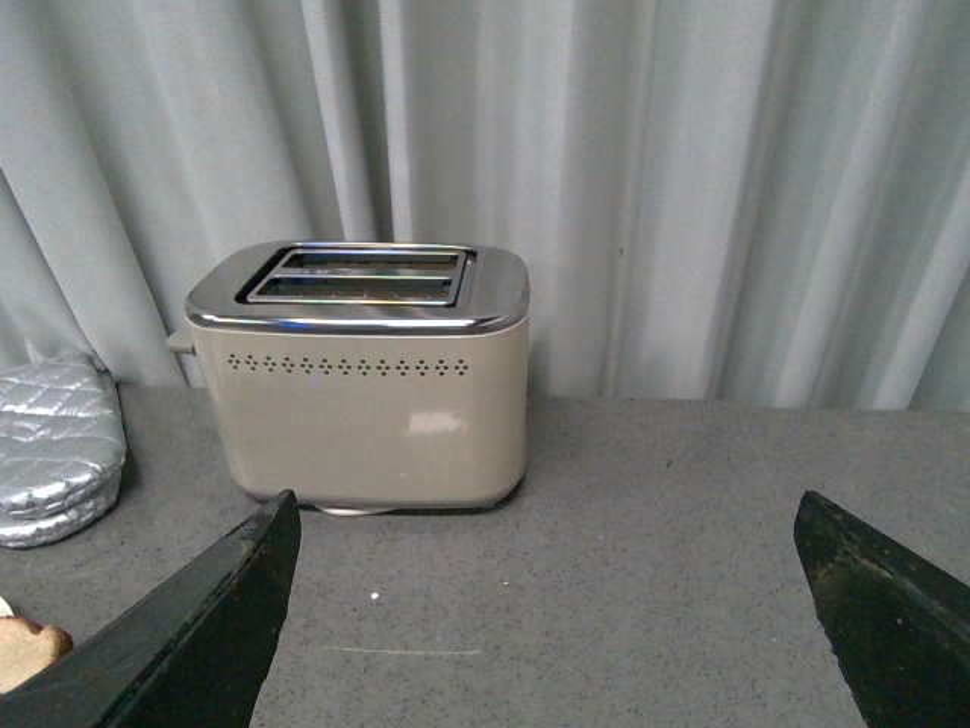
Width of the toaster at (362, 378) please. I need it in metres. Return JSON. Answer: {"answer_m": 0.235}
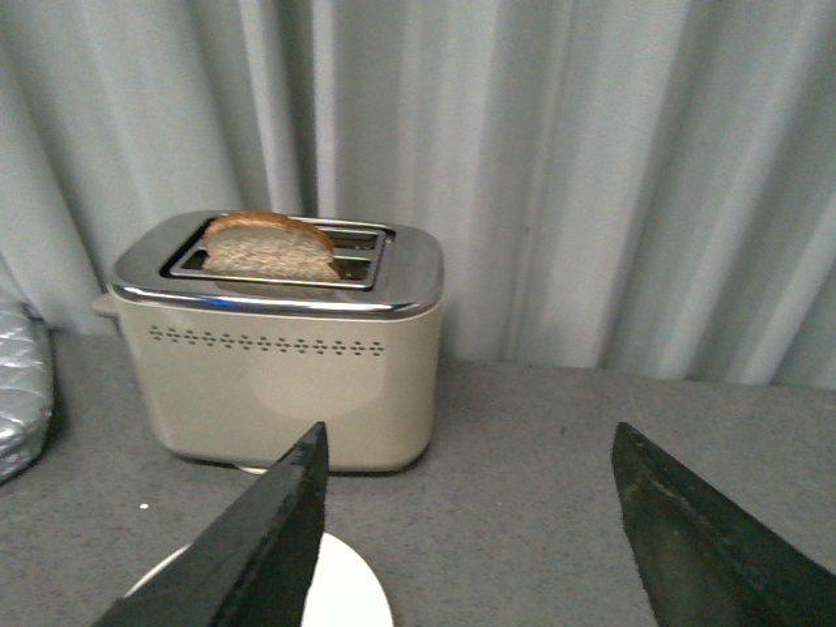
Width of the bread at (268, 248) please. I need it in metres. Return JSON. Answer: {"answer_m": 0.047}
